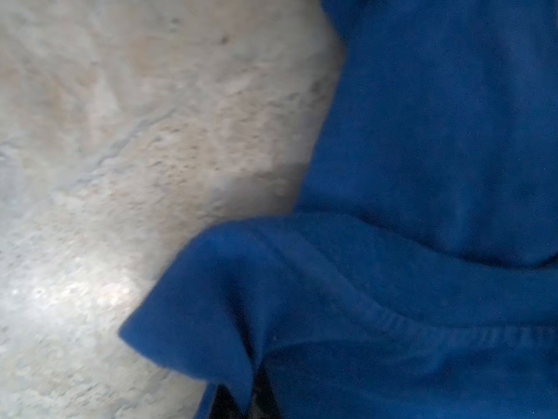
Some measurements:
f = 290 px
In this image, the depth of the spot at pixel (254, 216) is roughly nine centimetres.
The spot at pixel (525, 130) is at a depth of nine centimetres.
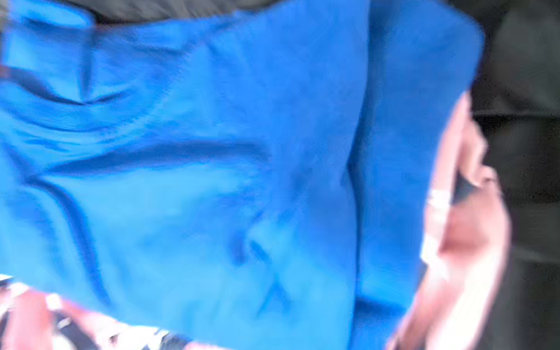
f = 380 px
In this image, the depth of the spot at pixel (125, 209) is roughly twenty-one centimetres.
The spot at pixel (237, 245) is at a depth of eighteen centimetres.
